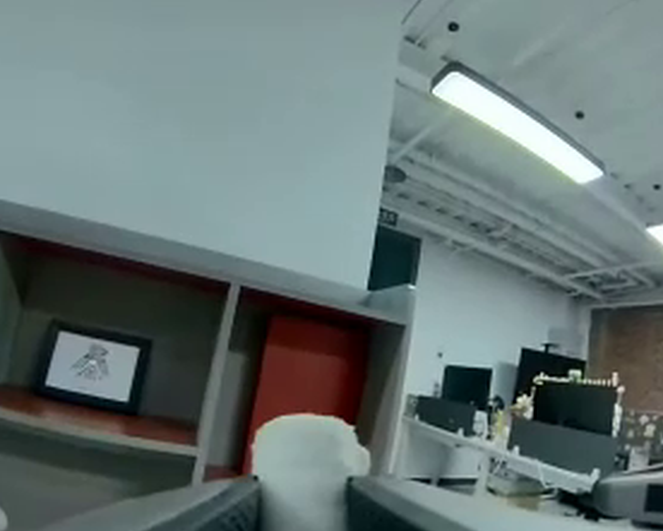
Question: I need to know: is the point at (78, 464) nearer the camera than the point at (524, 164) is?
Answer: yes

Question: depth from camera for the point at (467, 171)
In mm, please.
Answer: 2861

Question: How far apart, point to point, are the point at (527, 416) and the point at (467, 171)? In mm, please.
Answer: 1953

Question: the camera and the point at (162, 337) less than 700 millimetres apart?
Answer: yes

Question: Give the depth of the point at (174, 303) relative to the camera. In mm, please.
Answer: 529

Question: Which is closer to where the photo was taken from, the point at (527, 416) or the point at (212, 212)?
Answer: point at (212, 212)

